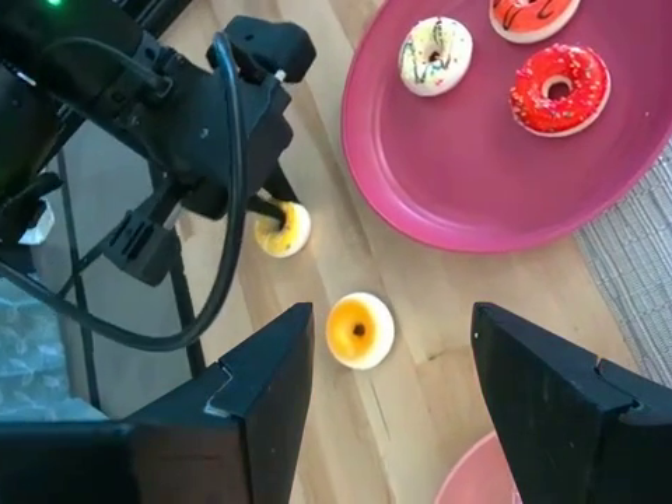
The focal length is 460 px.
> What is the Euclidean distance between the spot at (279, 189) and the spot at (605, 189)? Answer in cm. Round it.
22cm
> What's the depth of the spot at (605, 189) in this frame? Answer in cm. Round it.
22cm
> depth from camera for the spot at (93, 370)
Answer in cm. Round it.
207cm
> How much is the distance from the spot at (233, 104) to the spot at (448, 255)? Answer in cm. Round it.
16cm
